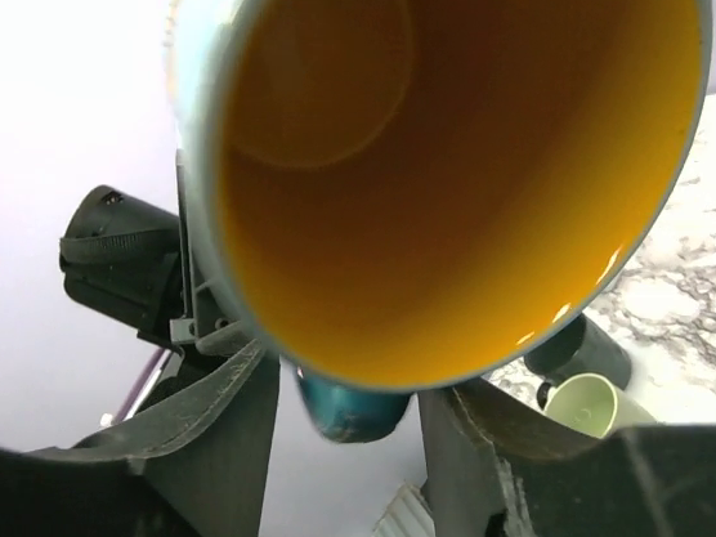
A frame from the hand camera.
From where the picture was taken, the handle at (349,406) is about 12 cm away.
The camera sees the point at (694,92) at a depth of 8 cm.
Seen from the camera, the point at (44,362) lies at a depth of 66 cm.
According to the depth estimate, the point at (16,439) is 66 cm from the camera.
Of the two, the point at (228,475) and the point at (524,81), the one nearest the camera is the point at (228,475).
